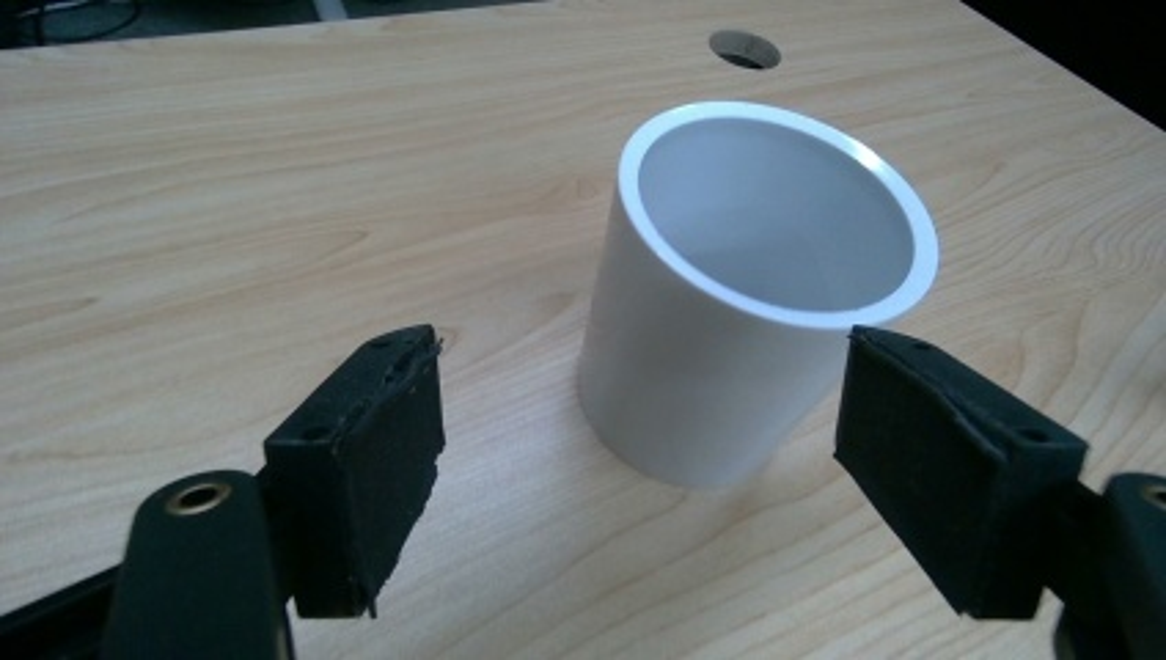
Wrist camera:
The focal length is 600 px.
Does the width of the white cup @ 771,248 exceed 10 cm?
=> No
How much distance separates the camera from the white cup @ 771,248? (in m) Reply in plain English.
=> The white cup @ 771,248 lies at roughly 0.205 m from the camera.
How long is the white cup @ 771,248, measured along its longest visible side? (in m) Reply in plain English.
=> The overall length of the white cup @ 771,248 works out to 0.122 m.
